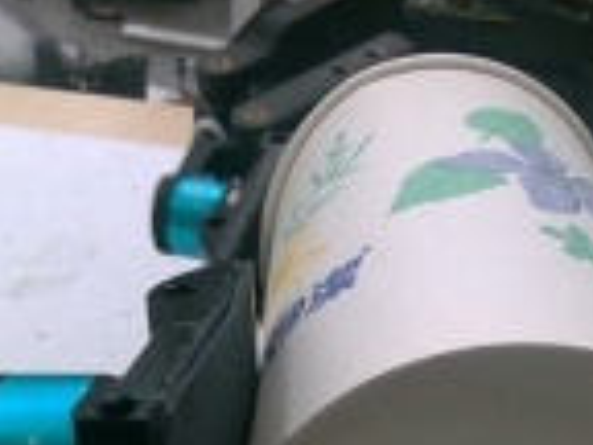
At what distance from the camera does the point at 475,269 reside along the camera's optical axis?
0.086m

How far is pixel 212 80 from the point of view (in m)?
0.206

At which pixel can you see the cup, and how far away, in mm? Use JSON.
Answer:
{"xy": [483, 339], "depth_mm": 76}

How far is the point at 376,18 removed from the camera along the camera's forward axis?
0.713ft

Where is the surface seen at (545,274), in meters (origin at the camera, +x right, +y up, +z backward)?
(0.024, -0.005, -0.085)

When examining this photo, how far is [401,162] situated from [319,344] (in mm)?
38

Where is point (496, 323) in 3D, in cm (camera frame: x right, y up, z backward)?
(1.8, -0.9, -7.8)

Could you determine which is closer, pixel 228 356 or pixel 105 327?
pixel 228 356

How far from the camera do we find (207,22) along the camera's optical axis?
119.58 inches

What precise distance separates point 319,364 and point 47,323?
0.286 metres

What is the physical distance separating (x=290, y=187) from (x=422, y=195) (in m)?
0.055

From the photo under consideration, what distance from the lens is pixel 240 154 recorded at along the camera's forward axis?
0.185 metres

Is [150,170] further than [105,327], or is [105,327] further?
[150,170]

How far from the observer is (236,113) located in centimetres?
18.9

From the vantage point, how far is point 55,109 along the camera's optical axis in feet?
1.952

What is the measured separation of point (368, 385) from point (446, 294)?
0.012 m

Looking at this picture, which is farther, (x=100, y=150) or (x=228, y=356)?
(x=100, y=150)

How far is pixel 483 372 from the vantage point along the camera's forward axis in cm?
7.6
